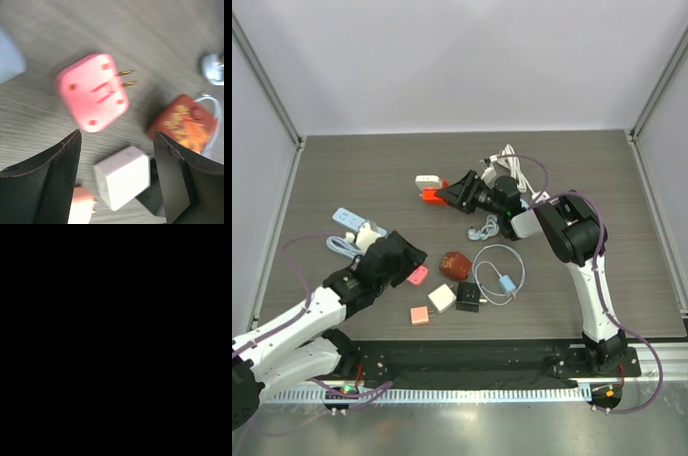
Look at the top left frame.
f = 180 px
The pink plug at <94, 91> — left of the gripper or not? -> Yes.
